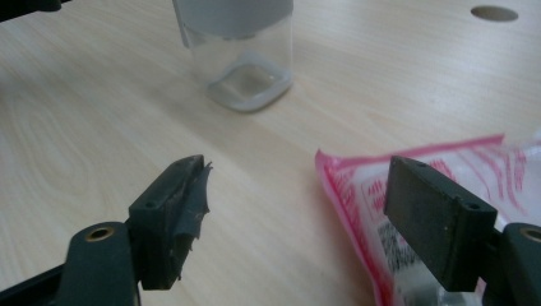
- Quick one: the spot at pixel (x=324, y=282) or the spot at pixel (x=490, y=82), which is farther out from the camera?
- The spot at pixel (x=490, y=82), by depth.
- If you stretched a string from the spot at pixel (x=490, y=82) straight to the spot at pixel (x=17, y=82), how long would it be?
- Close to 19.2 inches.
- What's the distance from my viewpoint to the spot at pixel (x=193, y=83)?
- Estimated at 11.0 inches.
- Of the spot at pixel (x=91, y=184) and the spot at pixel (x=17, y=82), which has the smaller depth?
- The spot at pixel (x=91, y=184), I think.
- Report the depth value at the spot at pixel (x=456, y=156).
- Roughly 5.0 inches.
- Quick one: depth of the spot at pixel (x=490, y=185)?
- The camera is 4.2 inches from the spot at pixel (x=490, y=185).
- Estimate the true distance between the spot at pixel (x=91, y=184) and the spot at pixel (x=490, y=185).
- I get 9.2 inches.
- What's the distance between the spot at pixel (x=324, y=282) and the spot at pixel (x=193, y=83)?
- About 8.6 inches, straight-line.
